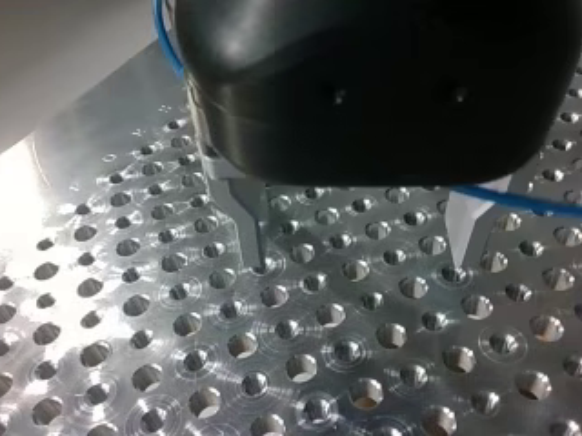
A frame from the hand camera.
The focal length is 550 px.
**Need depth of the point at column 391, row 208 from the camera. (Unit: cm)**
20

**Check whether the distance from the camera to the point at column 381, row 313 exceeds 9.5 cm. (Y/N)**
Y

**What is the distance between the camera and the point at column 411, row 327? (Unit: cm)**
16

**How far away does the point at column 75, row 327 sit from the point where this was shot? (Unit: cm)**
18

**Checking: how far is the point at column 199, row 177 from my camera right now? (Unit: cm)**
23

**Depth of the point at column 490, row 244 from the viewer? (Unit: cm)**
18

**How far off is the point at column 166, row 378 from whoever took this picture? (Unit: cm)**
16

